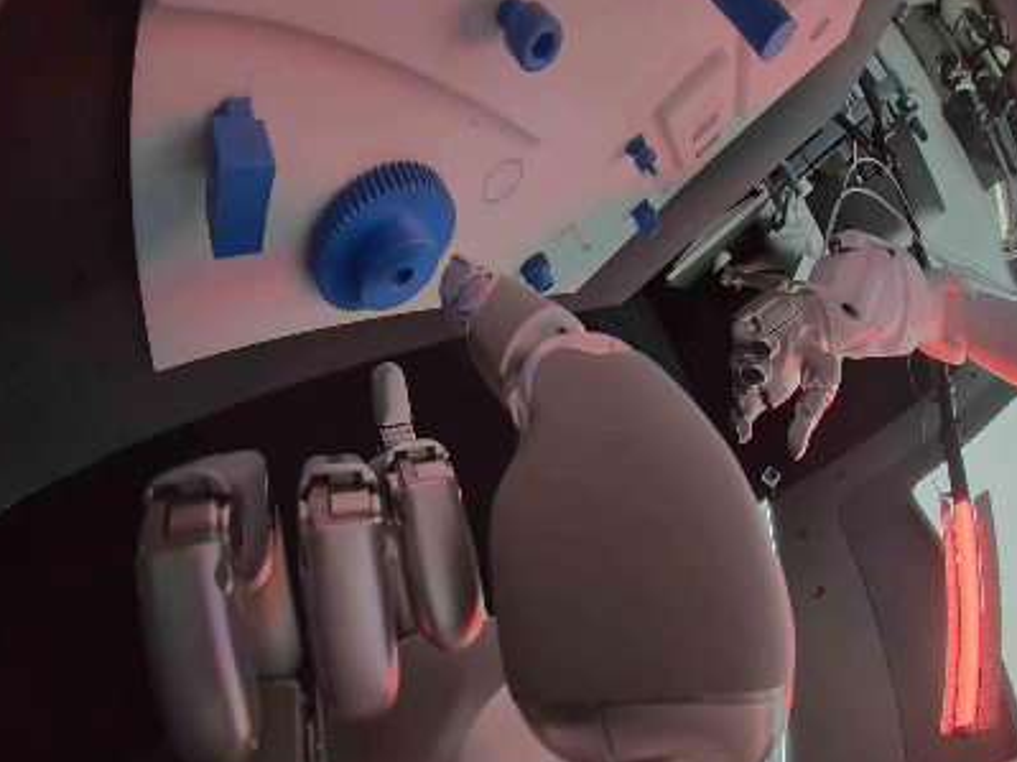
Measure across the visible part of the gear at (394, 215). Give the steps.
Real size ~ 5.6 cm
Opposite edges: (338, 306), (426, 165)
Apparent size = sqrt((426 - 338)**2 + (306 - 165)**2) = 166 px
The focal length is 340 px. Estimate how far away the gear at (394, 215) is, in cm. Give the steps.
Depth = focal length * real size / apparent size = 340 * 5.6 / 166 = 11.5 cm
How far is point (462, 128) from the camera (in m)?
0.107
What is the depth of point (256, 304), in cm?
11.4
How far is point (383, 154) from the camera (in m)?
0.098
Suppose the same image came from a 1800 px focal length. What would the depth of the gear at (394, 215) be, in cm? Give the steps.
Depth = focal length * real size / apparent size = 1800 * 5.6 / 166 = 60.7 cm
